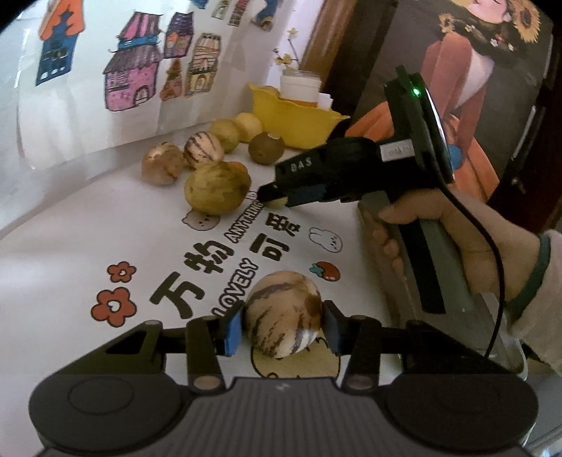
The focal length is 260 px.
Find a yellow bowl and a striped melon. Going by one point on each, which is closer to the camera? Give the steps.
Yellow bowl: pixel (305, 127), depth ~ 45.9 cm
Striped melon: pixel (283, 305), depth ~ 12.9 cm
Depths: 12.9 < 45.9
Closer: striped melon
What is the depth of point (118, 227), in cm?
19.0
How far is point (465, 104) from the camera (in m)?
0.611
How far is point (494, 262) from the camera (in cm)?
13.5
